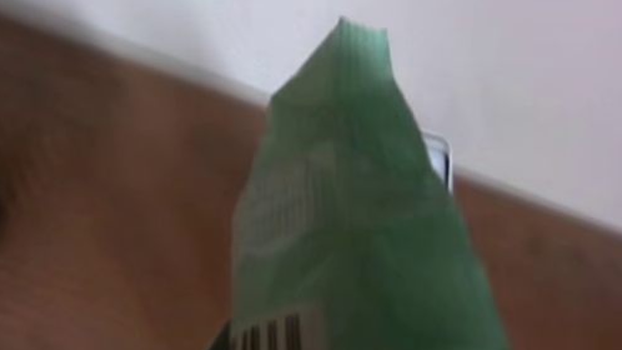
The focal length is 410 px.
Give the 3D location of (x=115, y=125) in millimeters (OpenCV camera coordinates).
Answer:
(-226, -57, 457)

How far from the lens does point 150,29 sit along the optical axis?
497 millimetres

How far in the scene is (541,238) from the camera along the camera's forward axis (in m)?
0.641

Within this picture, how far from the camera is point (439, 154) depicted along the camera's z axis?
1.694 feet

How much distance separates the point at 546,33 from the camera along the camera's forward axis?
432mm

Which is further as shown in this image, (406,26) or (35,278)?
(406,26)

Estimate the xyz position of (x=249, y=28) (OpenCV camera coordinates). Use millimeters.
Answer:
(-74, -175, 476)

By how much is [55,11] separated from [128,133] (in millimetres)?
197

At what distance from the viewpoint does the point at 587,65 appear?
0.458 m

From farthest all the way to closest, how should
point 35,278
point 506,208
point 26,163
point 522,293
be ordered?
1. point 506,208
2. point 522,293
3. point 26,163
4. point 35,278

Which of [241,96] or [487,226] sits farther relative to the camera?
[487,226]

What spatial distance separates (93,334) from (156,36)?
0.352 meters

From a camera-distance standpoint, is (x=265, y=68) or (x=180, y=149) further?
(x=265, y=68)

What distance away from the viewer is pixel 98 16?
49.2cm

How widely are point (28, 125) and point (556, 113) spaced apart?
0.626m

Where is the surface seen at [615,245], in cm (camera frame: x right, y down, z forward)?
(51.6, 12.0, 70.4)

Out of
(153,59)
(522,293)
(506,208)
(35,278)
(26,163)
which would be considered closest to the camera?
(35,278)

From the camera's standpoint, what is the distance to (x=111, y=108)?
0.465 meters

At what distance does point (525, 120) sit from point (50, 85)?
0.590 m

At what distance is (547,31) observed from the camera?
43.0 cm

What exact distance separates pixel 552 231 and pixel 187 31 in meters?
0.624

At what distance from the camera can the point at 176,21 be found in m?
0.483

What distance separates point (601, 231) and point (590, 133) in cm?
25.8
